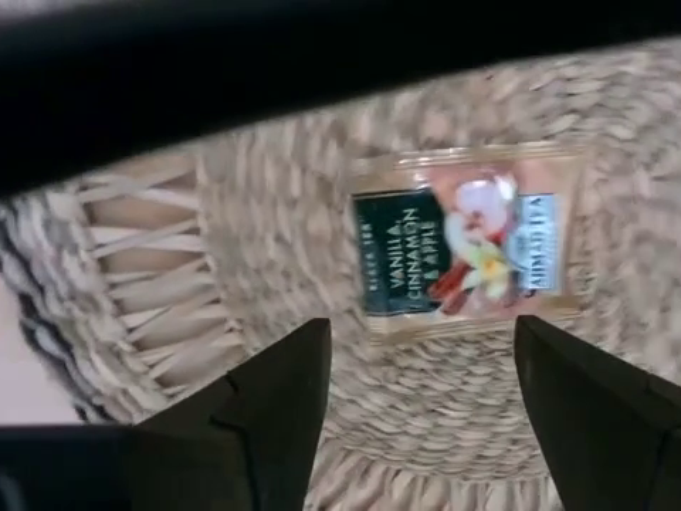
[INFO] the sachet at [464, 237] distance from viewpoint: 15.8 centimetres
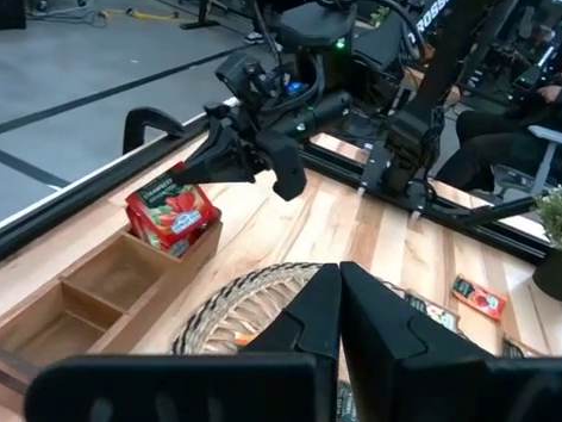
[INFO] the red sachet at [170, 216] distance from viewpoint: 41.7 centimetres
